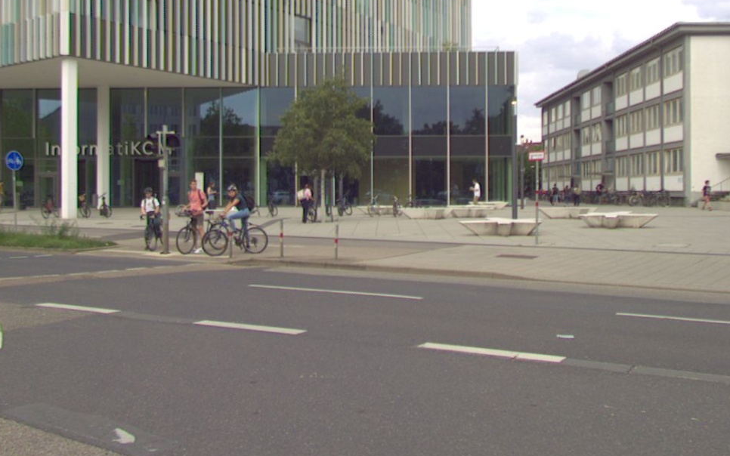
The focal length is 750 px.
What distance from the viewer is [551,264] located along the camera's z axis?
1522cm

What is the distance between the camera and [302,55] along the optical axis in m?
48.9

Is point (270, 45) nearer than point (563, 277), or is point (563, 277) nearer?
point (563, 277)

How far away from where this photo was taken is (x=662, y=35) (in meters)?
49.0

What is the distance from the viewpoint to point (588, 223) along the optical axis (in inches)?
969

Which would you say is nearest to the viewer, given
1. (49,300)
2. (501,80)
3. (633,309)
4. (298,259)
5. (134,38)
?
(633,309)

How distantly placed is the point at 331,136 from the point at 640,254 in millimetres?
14972

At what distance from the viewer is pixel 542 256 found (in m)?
16.7

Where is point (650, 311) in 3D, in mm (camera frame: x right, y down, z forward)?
(3582, 1015, 9596)

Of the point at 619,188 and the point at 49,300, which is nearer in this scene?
the point at 49,300

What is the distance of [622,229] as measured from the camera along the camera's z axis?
75.7 ft

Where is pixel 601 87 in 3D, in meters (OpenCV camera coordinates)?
(20.46, -11.92, 64.93)

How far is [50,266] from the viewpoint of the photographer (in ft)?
55.5

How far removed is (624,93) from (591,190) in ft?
39.7

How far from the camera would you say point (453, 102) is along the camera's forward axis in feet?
161

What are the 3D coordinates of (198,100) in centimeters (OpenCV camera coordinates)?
(-1244, -925, 5581)

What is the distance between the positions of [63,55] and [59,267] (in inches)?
959

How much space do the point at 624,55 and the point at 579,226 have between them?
36828mm

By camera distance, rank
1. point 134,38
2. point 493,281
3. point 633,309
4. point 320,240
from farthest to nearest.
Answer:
point 134,38, point 320,240, point 493,281, point 633,309

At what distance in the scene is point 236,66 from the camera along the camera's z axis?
155ft

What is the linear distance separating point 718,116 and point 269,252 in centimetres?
3820

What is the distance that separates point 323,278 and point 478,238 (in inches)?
320

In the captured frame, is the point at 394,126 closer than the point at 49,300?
No
